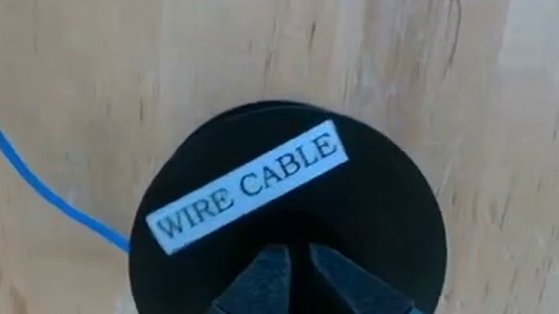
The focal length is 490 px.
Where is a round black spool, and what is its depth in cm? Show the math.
Pixel: (384, 218)
Opposite edges: (132, 234), (435, 198)
Size in pixels = sqrt((435 - 132)**2 + (234 - 198)**2) = 305 px
Actual size ~ 6.7 cm
Depth = focal length * actual size / size in pixels = 490 * 6.7 / 305 = 10.8 cm
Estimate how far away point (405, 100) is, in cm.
13.0
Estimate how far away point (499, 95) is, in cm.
13.0
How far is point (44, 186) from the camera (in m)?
0.13
